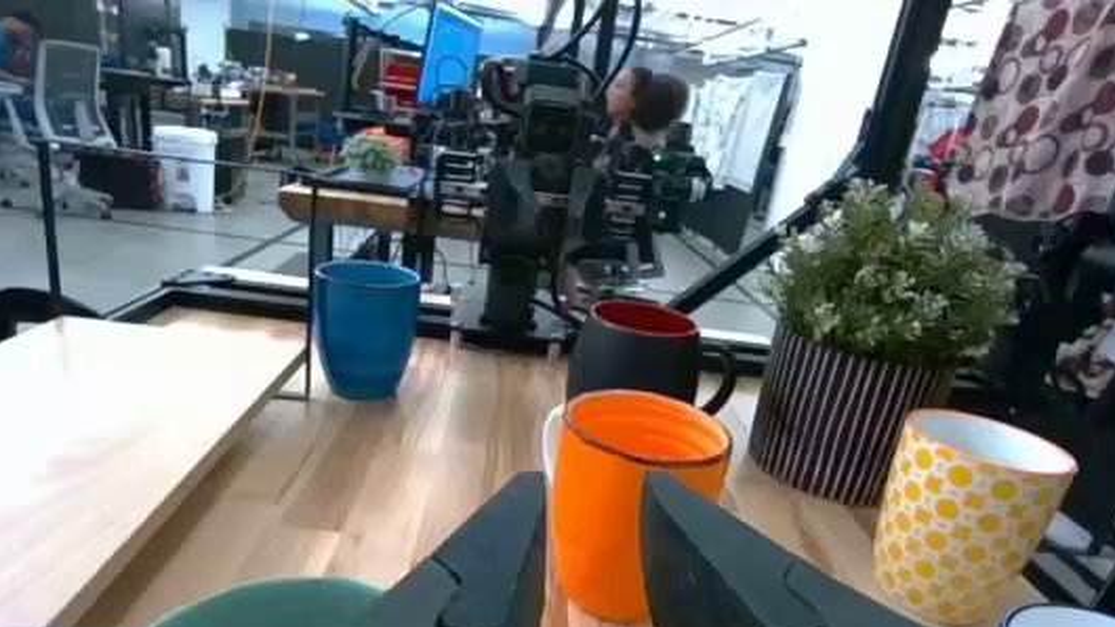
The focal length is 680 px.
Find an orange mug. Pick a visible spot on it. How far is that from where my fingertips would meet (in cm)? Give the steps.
Where the fingertips would meet: pixel (602, 504), depth ≈ 11.0 cm
Orange mug: pixel (663, 430), depth ≈ 38.4 cm
Ahead = object depth - fingertip depth = 38.4 - 11.0 = 27.4 cm
Right of the fingertips ≈ 6.0 cm
Down from the fingertips ≈ 0.6 cm
Straight-line distance = √(ahead² + right² + down²) = √(27.4² + 6.0² + 0.6²) = 28.1 cm
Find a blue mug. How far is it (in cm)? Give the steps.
Position in the image: (369, 291)
Edges: (366, 261), (366, 398)
Size in the image = 398 - 261 = 137 px
Physical size ≈ 11.7 cm
Depth = focal length · physical size / size in the image = 680 · 11.7 / 137 = 58.1 cm
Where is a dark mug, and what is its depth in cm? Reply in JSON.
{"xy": [640, 348], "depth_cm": 48.9}
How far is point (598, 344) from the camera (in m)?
0.503
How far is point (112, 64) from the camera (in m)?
4.299
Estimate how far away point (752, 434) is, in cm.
58.3
